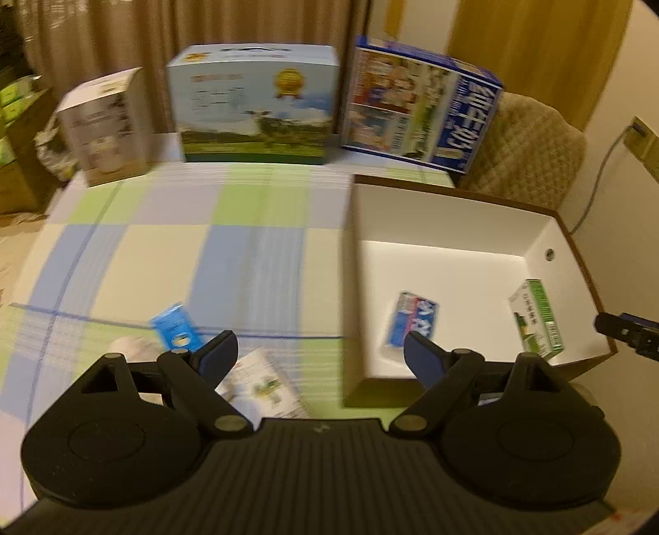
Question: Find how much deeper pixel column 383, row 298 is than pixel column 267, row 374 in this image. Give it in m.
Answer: 0.099 meters, approximately.

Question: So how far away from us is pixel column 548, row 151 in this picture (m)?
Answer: 0.591 meters from the camera.

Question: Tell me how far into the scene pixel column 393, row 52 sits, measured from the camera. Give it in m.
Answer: It's roughly 0.422 meters from the lens.

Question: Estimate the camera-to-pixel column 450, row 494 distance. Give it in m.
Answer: Maybe 0.038 meters.

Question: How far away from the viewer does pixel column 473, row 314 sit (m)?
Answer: Roughly 0.392 meters.

